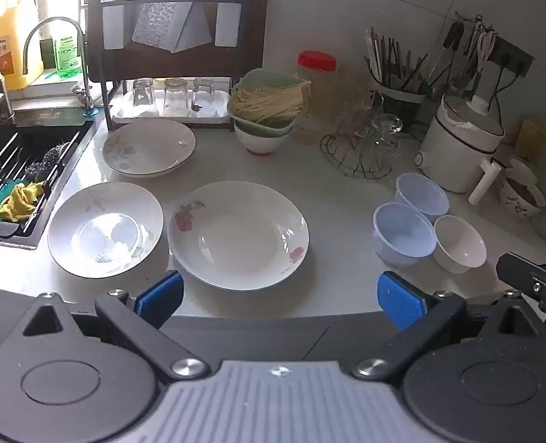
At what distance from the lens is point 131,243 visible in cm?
43.6

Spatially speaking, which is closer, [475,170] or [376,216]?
[376,216]

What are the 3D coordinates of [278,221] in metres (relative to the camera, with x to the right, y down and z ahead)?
(0.008, -0.001, 0.494)

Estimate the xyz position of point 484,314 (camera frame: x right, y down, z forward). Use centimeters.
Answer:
(7.1, 3.3, 8.5)

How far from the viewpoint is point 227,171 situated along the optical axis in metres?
0.579

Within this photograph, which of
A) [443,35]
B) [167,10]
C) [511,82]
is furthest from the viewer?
[511,82]

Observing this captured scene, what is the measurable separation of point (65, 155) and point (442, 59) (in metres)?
0.971

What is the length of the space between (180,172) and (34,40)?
0.676 metres

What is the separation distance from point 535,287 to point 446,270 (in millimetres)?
387

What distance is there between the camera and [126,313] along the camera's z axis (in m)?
0.081

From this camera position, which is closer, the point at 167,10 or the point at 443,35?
the point at 167,10

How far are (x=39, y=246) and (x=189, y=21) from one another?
477 mm

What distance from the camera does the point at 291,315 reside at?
1.315 feet

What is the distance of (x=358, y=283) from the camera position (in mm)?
452

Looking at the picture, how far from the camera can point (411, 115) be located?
0.737 meters

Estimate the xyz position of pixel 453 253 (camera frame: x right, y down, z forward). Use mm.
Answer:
(340, 65, 521)

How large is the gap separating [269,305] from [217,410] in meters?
0.367

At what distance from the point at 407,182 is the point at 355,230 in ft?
0.554

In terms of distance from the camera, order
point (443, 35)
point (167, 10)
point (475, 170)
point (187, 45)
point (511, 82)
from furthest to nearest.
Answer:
1. point (511, 82)
2. point (443, 35)
3. point (475, 170)
4. point (187, 45)
5. point (167, 10)

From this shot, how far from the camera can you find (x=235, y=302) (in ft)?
1.318

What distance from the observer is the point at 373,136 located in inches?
22.97

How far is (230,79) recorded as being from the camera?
63.7cm

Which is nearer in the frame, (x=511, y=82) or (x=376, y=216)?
(x=376, y=216)
